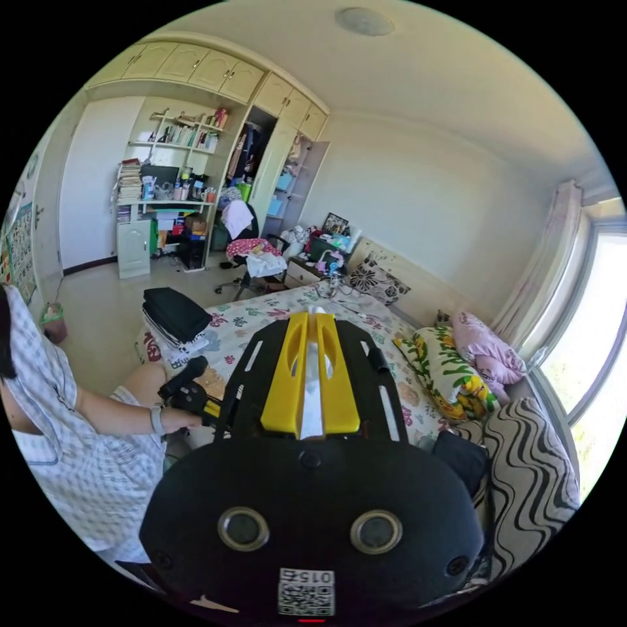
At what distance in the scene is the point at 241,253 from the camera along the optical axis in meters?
1.707

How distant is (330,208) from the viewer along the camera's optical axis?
8.422ft

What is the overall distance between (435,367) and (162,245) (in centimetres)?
346.7

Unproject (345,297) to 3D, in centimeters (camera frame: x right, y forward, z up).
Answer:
(33.4, 200.8, 23.0)

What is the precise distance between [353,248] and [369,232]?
0.329 meters

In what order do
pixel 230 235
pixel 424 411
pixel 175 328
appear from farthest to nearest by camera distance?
pixel 230 235
pixel 424 411
pixel 175 328

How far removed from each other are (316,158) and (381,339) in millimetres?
3048

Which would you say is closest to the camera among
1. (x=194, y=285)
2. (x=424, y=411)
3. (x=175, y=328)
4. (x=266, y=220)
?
(x=175, y=328)

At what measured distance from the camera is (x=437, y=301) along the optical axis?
2050mm

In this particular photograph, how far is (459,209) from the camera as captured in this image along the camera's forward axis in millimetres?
1619

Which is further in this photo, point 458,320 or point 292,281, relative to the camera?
point 292,281

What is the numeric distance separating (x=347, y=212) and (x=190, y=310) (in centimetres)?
252.5

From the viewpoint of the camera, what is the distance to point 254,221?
6.544 ft

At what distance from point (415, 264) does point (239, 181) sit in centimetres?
273.3

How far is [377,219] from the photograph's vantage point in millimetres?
2253

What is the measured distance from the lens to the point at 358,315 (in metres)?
1.865

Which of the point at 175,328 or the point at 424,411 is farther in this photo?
the point at 424,411

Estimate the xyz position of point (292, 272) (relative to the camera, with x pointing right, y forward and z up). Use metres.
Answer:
(-0.322, 2.520, 0.639)

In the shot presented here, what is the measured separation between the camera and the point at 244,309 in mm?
1247

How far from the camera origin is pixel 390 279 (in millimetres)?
2175

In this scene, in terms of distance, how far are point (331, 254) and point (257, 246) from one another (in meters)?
0.936

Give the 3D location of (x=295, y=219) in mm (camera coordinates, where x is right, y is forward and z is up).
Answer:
(-346, 2959, 1745)

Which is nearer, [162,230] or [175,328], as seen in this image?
[175,328]
